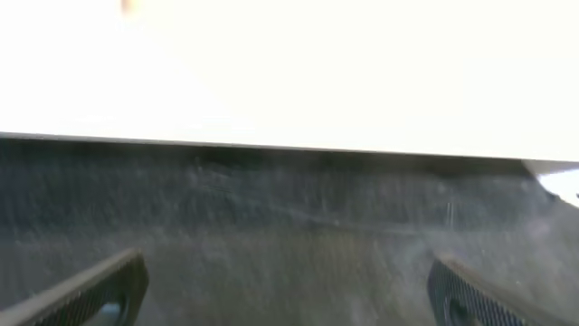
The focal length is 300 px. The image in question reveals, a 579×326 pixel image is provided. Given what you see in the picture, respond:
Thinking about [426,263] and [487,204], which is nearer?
[426,263]

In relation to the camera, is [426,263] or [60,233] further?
[426,263]

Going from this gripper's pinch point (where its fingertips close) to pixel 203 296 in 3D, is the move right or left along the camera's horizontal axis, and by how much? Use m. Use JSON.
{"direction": "left", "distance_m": 0.067}

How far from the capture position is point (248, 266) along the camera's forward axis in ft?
0.827

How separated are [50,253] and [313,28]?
1.204 feet

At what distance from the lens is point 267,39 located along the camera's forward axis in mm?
348

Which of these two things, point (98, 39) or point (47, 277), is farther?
point (98, 39)

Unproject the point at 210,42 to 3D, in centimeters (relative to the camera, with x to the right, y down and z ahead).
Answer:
(-8.5, -13.5, 32.3)

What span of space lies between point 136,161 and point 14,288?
0.450 feet

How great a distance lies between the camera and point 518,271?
29.1cm

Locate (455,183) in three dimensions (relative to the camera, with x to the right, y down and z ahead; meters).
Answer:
(0.204, 0.021, 0.359)

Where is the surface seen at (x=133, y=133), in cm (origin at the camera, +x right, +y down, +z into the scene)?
(-11.3, -2.4, 21.6)

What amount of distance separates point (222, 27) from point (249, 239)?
248 mm

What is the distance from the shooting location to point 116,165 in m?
0.299

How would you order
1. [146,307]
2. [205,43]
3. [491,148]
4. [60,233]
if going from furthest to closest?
[205,43] → [491,148] → [60,233] → [146,307]

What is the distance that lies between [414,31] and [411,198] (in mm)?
230

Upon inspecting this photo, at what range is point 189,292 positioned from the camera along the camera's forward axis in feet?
0.758

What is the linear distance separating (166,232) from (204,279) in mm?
56

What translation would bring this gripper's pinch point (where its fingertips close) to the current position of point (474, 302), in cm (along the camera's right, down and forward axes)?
(4.7, 0.4, -2.5)

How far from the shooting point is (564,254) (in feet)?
1.026

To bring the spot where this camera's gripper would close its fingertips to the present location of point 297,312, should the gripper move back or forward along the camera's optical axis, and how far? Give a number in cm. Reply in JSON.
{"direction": "forward", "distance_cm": 13.4}

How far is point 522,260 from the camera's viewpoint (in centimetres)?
29.9

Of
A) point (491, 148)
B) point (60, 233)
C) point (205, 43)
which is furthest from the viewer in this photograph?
point (205, 43)

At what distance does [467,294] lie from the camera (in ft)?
0.255

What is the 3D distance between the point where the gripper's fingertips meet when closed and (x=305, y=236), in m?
0.184

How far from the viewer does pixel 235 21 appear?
368 mm

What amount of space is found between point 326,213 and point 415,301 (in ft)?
0.359
